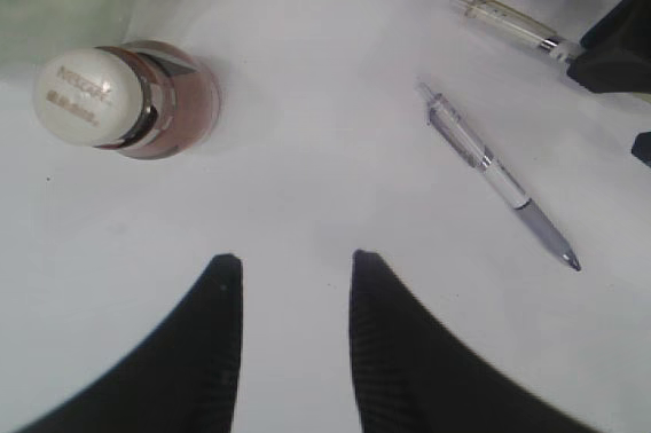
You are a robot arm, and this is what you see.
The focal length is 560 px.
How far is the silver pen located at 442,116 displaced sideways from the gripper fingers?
Right by 9.1 centimeters.
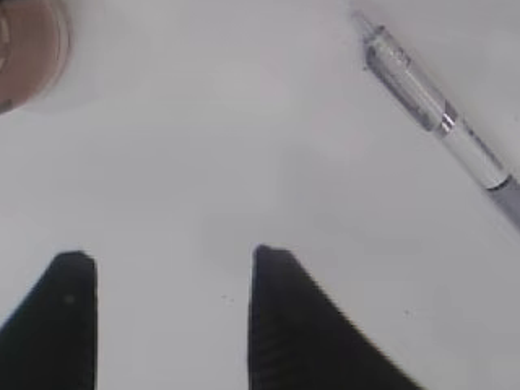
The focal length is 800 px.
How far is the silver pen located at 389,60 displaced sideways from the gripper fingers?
Right by 9.4 centimeters.
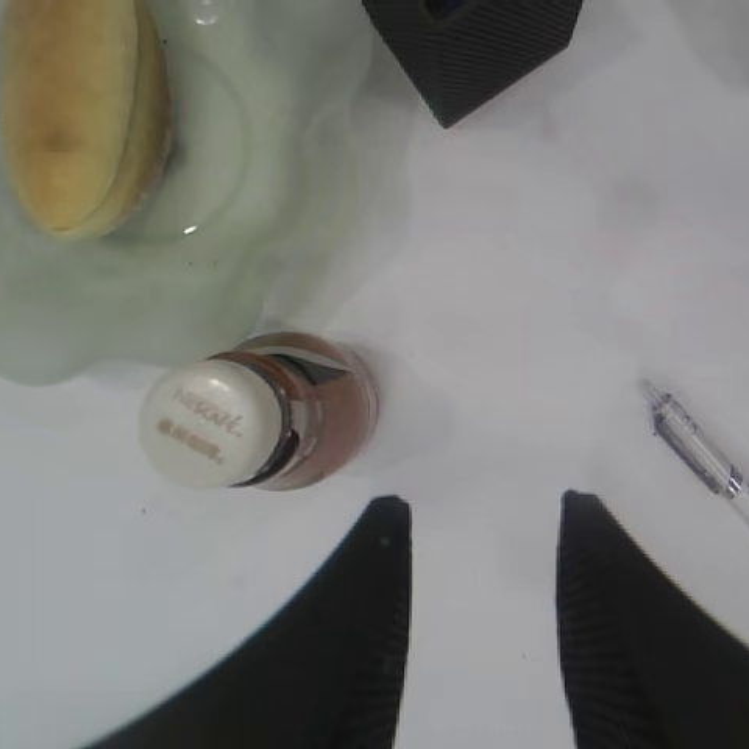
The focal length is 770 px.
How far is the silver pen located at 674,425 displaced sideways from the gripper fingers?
Right by 8.9 centimeters.
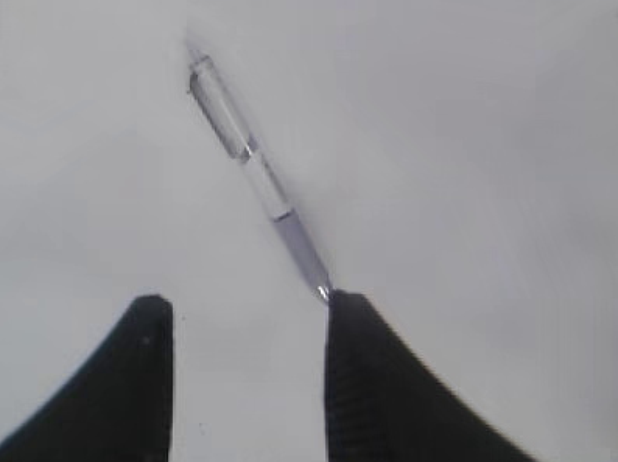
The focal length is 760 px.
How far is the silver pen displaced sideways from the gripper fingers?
Left by 1.7 centimeters.
